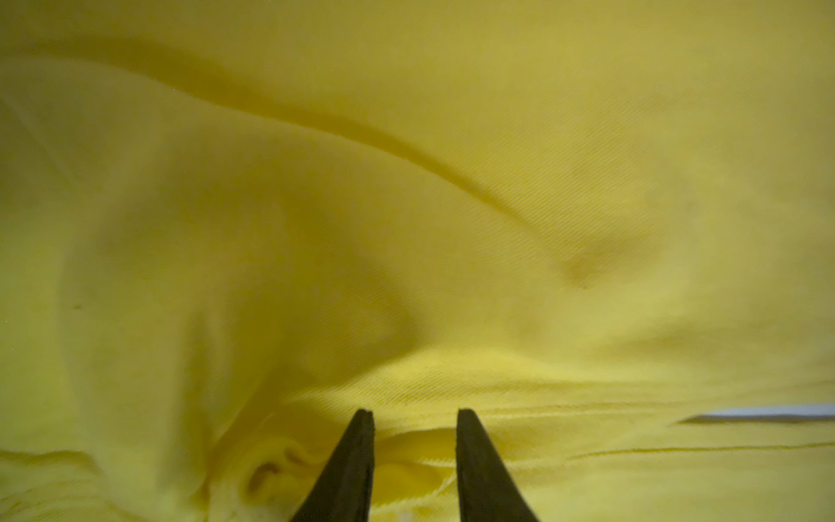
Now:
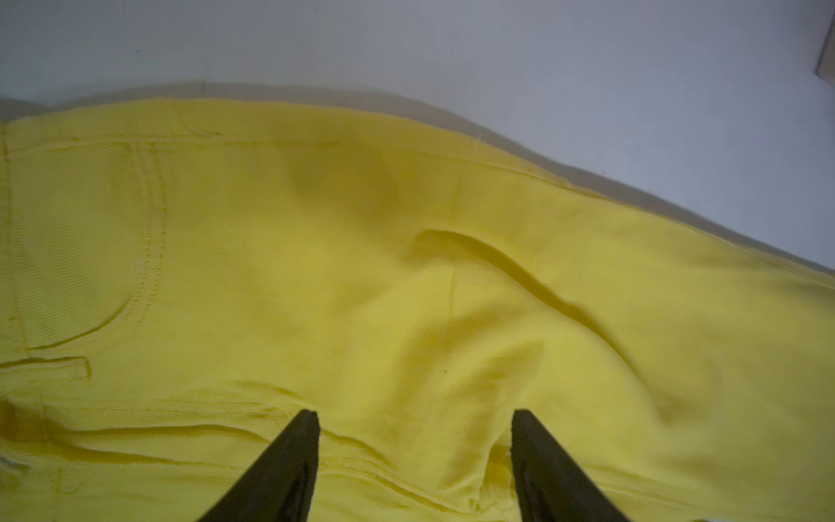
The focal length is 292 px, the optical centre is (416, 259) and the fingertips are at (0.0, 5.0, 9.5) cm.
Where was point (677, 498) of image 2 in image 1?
[639, 399]
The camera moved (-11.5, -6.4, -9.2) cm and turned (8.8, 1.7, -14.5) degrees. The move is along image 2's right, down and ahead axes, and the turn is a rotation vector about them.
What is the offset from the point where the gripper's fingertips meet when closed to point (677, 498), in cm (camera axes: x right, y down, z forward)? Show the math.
Match in image 1: (639, 399)
Lens distortion: small
With the camera's turn undone = (639, 399) rotated by (-8.8, -1.7, 14.5) degrees = (597, 512)
Parallax in x = 597 - 677 = -80 px
Pixels from centre = 597 - 416 = 181 px
Depth = (focal length * move right - pixels from centre * move ahead) / parallax = (292 * (-11.5) - 181 * (-9.2)) / (-80) = (-3358 - (-1665.2)) / (-80) = -1692.8 / (-80) = 21.2 cm
Right of the camera ~ 19.1 cm
Down from the camera ~ 16.3 cm
From the fingertips = (right, down, depth) - fingertips = (19.1, 16.3, 21.2) - (0.0, 5.0, 9.5) = (19.1, 11.3, 11.7) cm
Between the fingers? no
